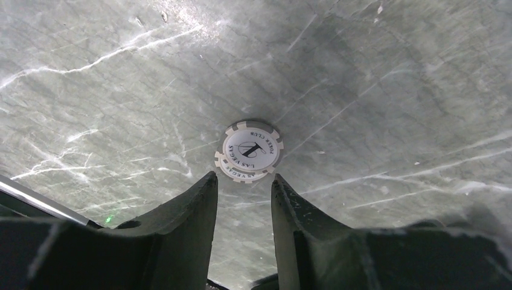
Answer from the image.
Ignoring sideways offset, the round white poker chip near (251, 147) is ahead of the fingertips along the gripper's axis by 0.019 m.
